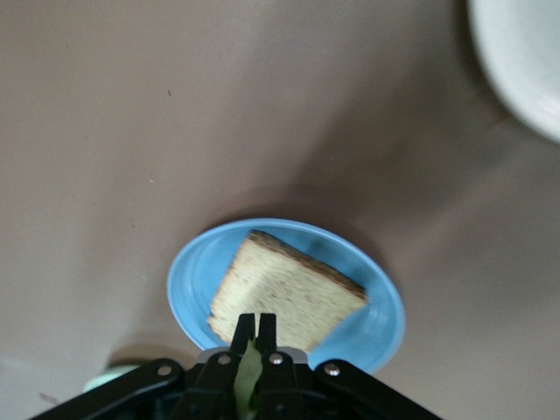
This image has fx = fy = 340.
Q: What's the z-distance of the spot at (226, 226) from the camera (cm)?
A: The spot at (226, 226) lies at roughly 24.1 centimetres from the camera.
Q: what is distance of the bread at pixel (285, 297) to the camera
(in cm)
A: Measured from the camera, the bread at pixel (285, 297) is 26.9 centimetres away.
Q: hey which is further back, the lettuce at pixel (249, 372) or the plate at pixel (376, 320)
A: Ranking the lettuce at pixel (249, 372) and the plate at pixel (376, 320) by depth, the farther comes out as the plate.
Q: What's the depth of the spot at (356, 205) in this frame (cm)?
A: The camera sees the spot at (356, 205) at a depth of 24.2 centimetres.
